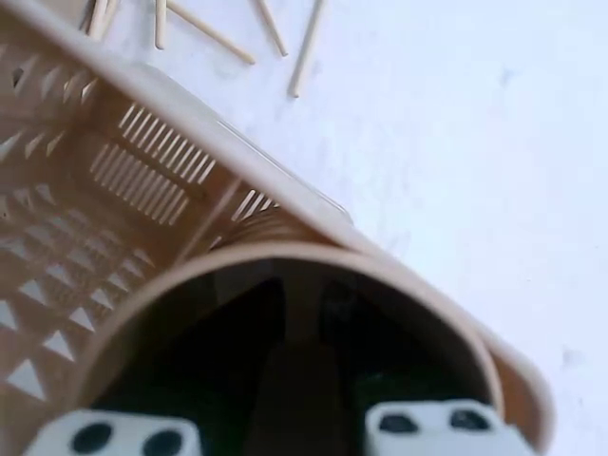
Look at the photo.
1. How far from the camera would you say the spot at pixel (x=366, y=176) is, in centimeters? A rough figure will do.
24
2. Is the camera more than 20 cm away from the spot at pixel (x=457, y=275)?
Yes.
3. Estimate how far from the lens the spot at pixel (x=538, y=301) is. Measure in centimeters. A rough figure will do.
27
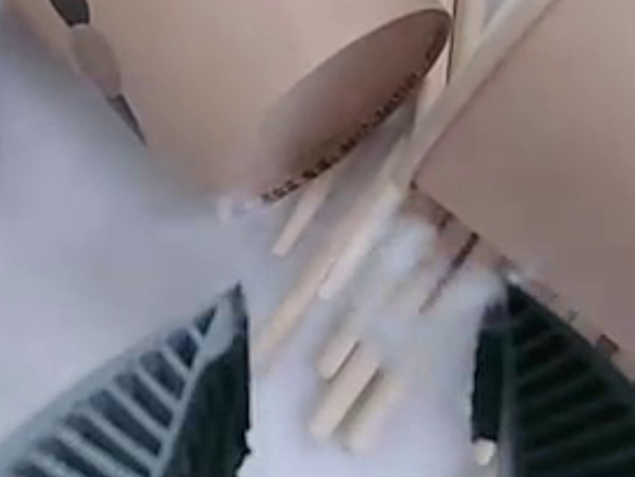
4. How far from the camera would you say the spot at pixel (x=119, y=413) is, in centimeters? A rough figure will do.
11
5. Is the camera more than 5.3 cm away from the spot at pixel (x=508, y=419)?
Yes.
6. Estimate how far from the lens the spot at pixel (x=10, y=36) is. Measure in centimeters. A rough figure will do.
23
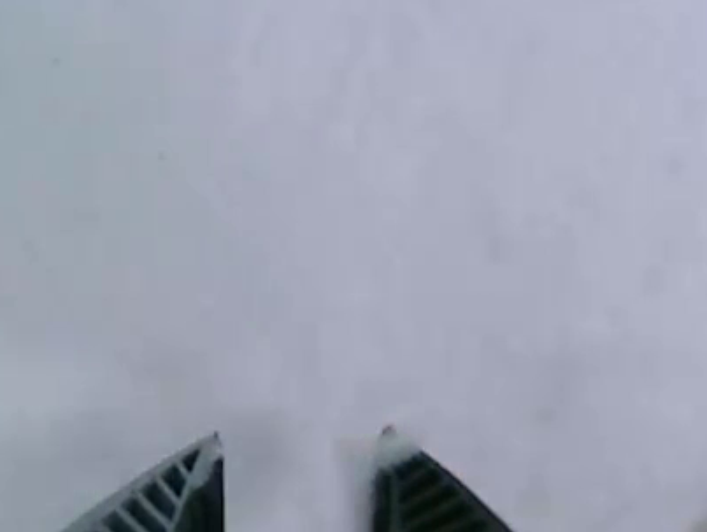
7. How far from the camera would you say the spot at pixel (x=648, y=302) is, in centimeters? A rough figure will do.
15
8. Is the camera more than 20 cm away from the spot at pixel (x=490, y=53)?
No.
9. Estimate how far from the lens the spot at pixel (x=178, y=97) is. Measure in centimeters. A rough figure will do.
13
